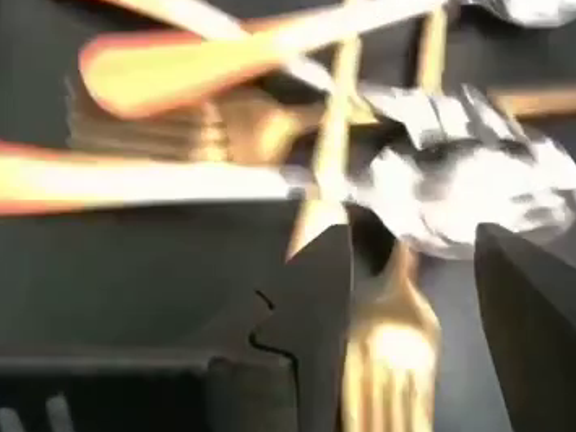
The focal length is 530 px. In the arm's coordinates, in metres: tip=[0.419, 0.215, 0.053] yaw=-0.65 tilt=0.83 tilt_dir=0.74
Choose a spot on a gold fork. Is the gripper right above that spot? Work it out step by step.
Gold fork: at (382, 340)
Spot straight below the gripper: (364, 295)
Offset right in the picture ≈ 0.005 m
Offset up in the picture ≈ -0.013 m
Picture right, in the arm's axes = (cos(yaw), sin(yaw)) = (cos(-0.65), sin(-0.65)) = (0.796, -0.605)
Picture up, in the arm's axes = (-sin(yaw), cos(yaw)) = (0.605, 0.796)
Move = offset right × picture right + offset up × picture up = 0.005 × (0.796, -0.605) + (-0.013) × (0.605, 0.796) = (-0.004, -0.013) m
New position = tip + move = (0.419, 0.215) + (-0.004, -0.013) = (0.415, 0.202) m
Distance to move = √((-0.004)² + (-0.013)²) = 0.014 m
Lined up (within 0.02 m)? 0.014 < 0.02, so yes
